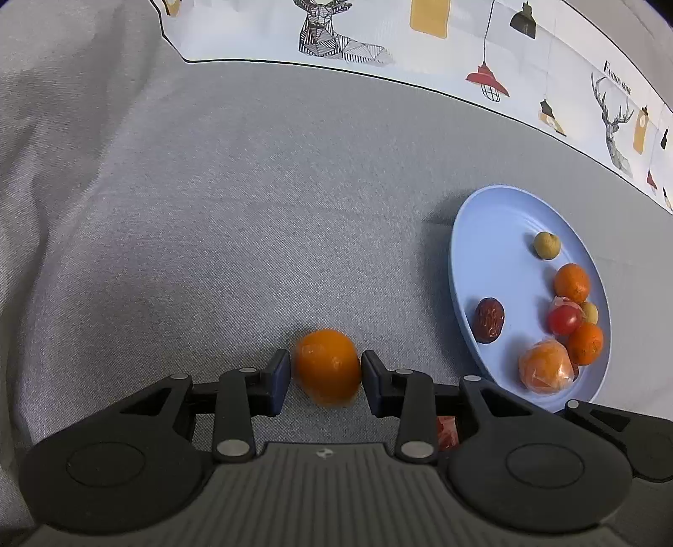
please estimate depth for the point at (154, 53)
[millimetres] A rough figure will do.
about 219mm

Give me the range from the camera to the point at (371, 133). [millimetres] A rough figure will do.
about 264mm

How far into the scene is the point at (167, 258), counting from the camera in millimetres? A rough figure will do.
about 183mm

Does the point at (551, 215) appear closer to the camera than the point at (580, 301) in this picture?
no

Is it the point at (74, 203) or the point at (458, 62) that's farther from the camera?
the point at (458, 62)

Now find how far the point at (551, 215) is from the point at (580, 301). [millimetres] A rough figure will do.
about 88mm

